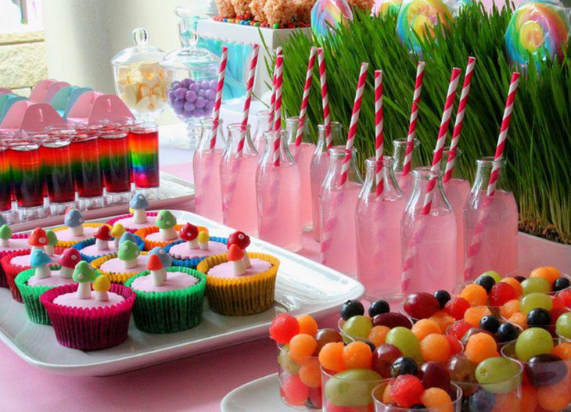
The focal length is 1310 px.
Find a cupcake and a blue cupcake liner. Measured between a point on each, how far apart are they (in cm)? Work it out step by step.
Cupcake: at (89, 310), depth ≈ 112.2 cm
Blue cupcake liner: at (93, 242), depth ≈ 131.9 cm
Offset across the image ≈ 5.9 cm
Depth offset = 131.9 − 112.2 = 19.7 cm
Total distance = √(offset across the image² + depth offset²) = √(5.9² + 19.7²) = 20.6 cm
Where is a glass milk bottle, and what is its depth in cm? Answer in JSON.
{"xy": [379, 233], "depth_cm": 121.2}
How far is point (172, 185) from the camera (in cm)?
164.8
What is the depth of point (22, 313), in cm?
121.6
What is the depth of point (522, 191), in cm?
123.7
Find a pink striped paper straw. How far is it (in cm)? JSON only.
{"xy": [441, 139], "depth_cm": 118.0}
